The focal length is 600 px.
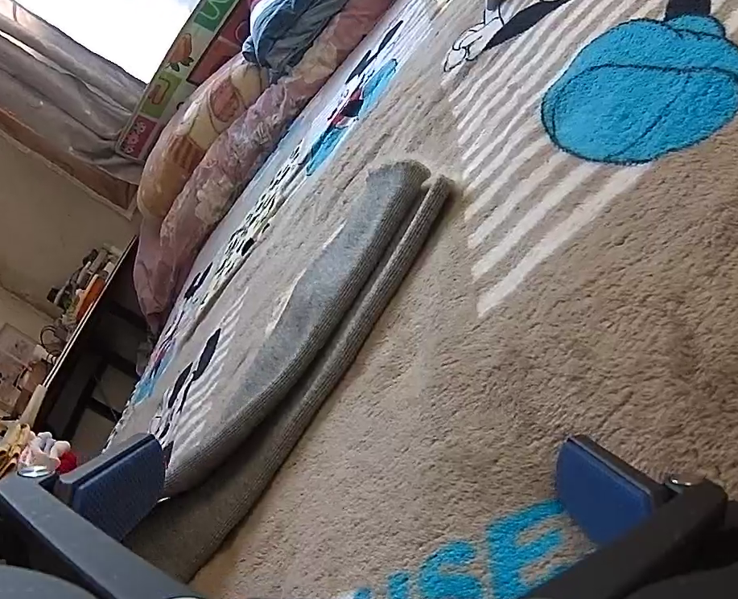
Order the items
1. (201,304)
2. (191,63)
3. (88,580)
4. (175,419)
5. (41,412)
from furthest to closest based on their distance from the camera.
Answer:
(191,63) > (41,412) > (201,304) > (175,419) > (88,580)

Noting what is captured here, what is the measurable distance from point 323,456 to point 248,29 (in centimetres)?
170.2

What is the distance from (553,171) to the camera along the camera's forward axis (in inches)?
8.94

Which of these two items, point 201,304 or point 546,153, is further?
point 201,304

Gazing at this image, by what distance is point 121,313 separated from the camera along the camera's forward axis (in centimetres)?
234.1

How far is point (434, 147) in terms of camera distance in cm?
38.0

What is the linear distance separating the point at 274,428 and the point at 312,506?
0.07 meters

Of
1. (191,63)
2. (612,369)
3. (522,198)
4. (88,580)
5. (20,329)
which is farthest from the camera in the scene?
(20,329)

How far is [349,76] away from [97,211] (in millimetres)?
1510

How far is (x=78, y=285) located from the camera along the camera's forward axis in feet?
6.63

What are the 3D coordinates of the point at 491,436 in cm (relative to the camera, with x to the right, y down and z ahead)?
(3.7, 4.1, 17.5)

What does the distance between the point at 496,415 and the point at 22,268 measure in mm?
2605

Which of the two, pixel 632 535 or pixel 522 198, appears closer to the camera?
pixel 632 535

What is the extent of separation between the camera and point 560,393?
15.9 centimetres

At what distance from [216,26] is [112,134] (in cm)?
50.0

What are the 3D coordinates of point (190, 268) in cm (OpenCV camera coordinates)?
(-48.2, -8.3, 157.3)

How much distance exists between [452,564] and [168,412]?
22.55 inches

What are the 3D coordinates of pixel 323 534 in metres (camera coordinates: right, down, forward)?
(-0.018, 0.093, 0.225)

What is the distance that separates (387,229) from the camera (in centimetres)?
32.5

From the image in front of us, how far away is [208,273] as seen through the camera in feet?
3.84

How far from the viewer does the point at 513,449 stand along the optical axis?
0.534 ft

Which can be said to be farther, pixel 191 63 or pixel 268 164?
pixel 191 63

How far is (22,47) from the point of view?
1.60m
